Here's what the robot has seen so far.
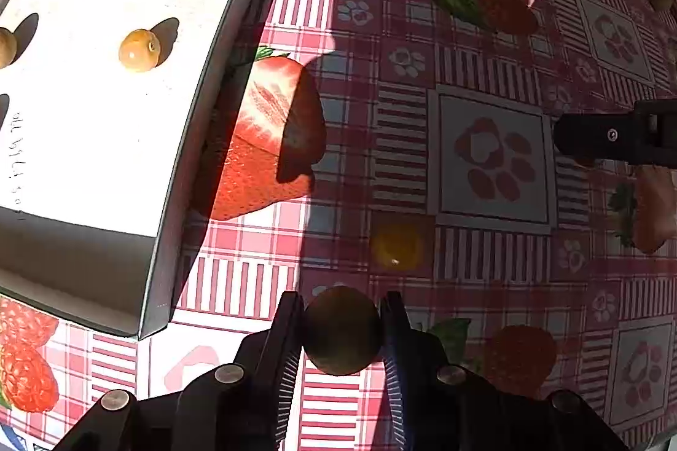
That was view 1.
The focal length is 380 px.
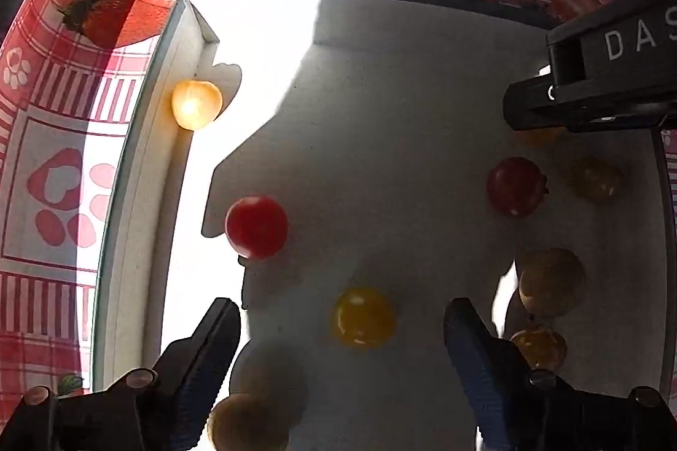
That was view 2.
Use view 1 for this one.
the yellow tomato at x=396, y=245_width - 0.02m
